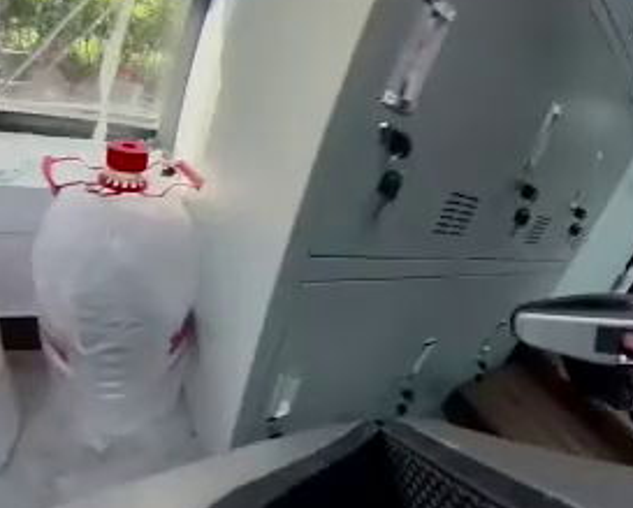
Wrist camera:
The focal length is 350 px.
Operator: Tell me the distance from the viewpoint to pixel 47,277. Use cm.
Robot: 41.4 cm
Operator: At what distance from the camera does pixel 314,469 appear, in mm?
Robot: 80 mm
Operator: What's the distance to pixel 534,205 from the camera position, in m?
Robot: 0.539 m
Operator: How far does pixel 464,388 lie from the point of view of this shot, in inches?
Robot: 34.8 in
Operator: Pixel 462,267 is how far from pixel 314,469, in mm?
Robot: 512 mm
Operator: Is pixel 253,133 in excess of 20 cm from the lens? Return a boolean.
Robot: true
